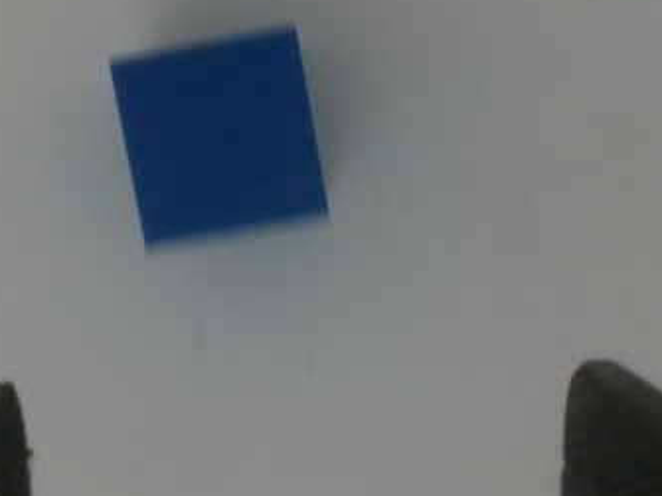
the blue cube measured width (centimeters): 4.9
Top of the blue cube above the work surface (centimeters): 5.2
